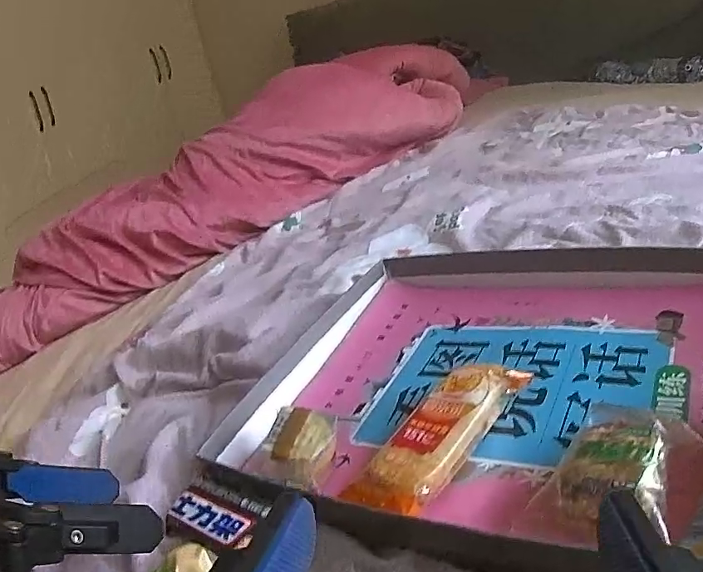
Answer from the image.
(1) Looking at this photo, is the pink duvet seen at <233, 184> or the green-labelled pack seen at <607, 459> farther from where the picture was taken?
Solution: The pink duvet.
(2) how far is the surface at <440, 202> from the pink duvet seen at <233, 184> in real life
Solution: 369 mm.
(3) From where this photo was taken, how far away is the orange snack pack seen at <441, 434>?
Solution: 221 mm.
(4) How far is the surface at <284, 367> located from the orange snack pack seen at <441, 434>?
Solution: 140 mm.
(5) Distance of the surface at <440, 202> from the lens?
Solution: 605 mm.
